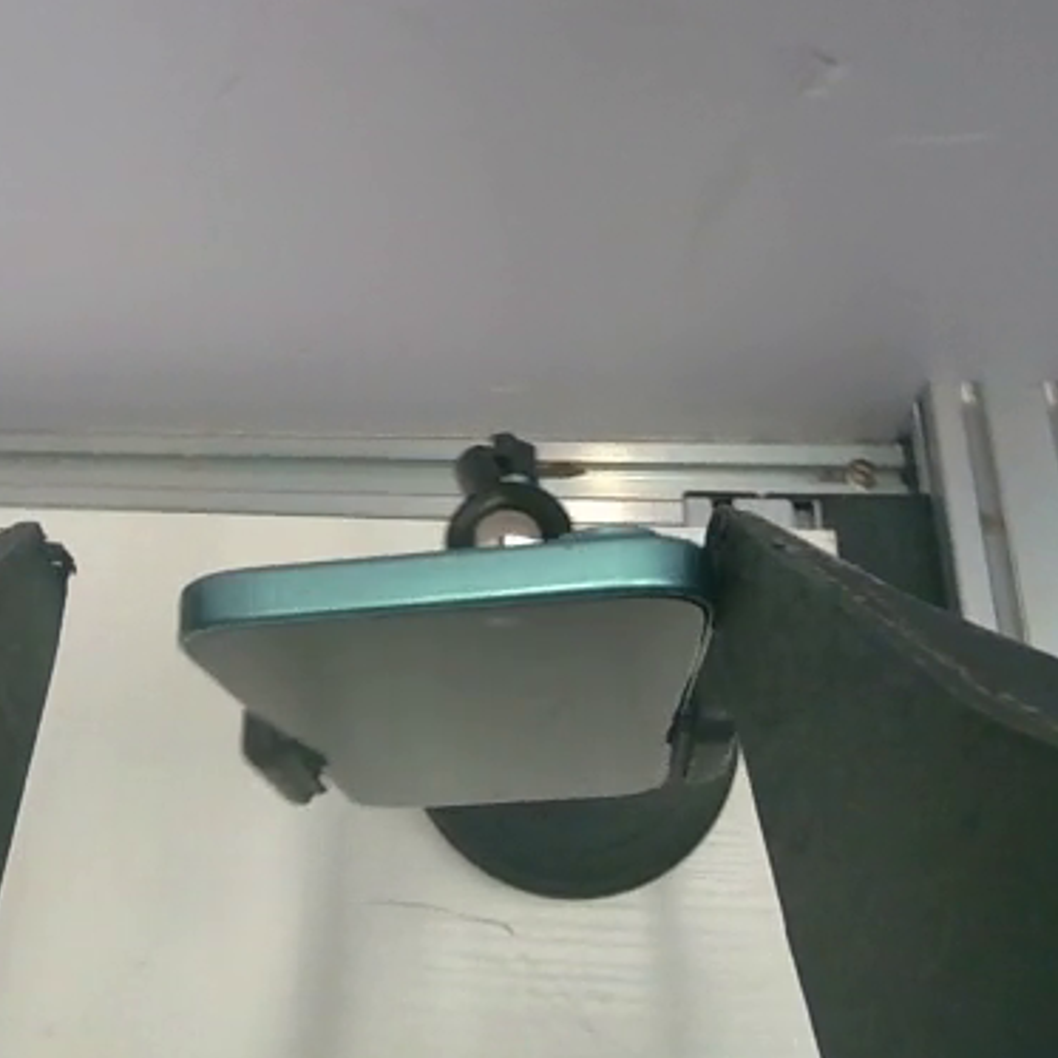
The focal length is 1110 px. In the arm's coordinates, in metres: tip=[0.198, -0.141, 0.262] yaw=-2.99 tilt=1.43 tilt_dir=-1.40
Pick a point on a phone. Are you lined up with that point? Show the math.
Phone: at (506, 673)
Going straight down, the gripper lands at: (521, 853)
Gap right in the picture: about 0.014 m
Gap up in the picture: about -0.012 m (as if seen from straight overhead; perspective puts the point's pixel above the landing spot)
Picture right, in the arm's axes = (cos(yaw), sin(yaw)) = (cos(-2.99), sin(-2.99)) = (-0.989, -0.151)
Picture up, in the arm's axes = (-sin(yaw), cos(yaw)) = (0.151, -0.989)
Move = gap right * picture right + gap up * picture up = 0.014 * (-0.989, -0.151) + (-0.012) * (0.151, -0.989) = (-0.016, 0.010) m
Goal = tip + move = (0.198, -0.141) + (-0.016, 0.010) = (0.182, -0.131) m
Length of the move = sqrt((-0.016)^2 + 0.010^2) = 0.019 m
Lined up (within 0.02 m)? 0.019 < 0.02, so yes
